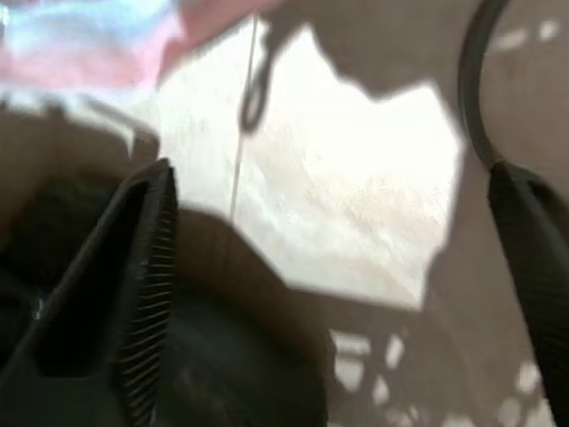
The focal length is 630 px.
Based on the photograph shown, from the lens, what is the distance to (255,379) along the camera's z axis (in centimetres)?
47.2

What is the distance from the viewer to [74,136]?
52.7 cm

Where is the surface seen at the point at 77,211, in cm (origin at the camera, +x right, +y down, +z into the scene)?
(-16.0, -0.2, 49.2)

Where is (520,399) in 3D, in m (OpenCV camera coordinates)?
(0.231, 0.182, 0.623)

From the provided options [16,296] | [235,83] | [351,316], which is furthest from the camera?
[351,316]

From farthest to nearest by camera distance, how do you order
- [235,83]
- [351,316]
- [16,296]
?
[351,316]
[235,83]
[16,296]

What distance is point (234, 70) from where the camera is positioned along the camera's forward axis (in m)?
0.480

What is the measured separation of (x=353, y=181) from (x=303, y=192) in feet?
0.139

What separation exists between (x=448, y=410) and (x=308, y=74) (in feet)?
1.242

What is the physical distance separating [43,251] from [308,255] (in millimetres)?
220

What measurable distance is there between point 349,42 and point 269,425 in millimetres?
273

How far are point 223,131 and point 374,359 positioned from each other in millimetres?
275

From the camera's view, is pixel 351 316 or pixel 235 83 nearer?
pixel 235 83

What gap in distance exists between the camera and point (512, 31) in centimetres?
43.8

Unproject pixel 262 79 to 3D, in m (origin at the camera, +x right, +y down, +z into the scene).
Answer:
(-0.017, -0.101, 0.481)

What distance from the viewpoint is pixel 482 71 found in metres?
0.455

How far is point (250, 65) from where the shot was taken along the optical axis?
476 mm

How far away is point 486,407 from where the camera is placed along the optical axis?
0.637 m

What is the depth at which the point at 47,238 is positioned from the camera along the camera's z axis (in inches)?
18.26

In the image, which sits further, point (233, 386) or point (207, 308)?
point (207, 308)

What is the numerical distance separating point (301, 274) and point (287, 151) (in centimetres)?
12.4

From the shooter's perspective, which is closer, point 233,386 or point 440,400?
point 233,386

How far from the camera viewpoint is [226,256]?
1.875ft
